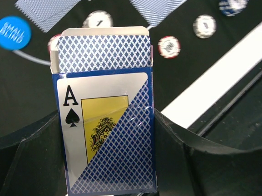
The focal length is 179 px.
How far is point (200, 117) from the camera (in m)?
0.337
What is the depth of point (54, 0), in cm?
28.0
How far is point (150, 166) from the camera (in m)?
0.123
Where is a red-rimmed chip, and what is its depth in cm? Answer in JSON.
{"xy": [169, 47], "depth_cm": 31.6}
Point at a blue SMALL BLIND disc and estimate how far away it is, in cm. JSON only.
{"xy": [13, 32], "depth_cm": 26.6}
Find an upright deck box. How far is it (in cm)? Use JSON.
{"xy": [103, 56], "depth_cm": 11.7}
